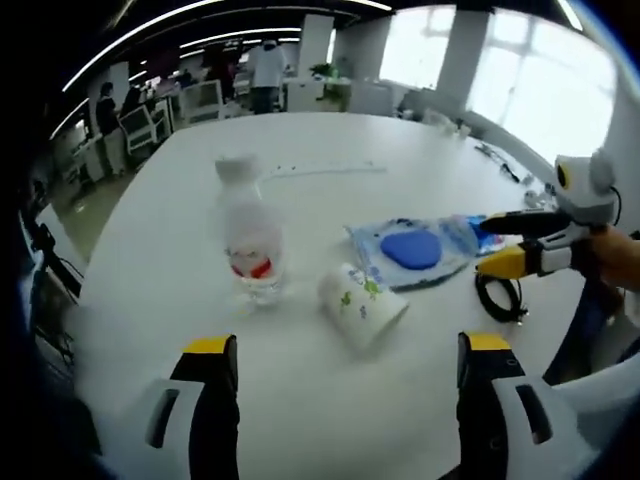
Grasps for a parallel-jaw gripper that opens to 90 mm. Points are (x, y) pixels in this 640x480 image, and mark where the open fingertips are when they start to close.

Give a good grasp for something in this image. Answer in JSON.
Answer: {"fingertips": [[320, 325], [382, 282]]}

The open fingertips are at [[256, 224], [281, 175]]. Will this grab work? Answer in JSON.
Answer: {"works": false, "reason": "slips"}

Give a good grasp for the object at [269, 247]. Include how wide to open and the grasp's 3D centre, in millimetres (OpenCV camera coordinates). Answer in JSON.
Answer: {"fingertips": [[219, 215], [279, 180]], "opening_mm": 54, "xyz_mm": [-62, -35, 136]}

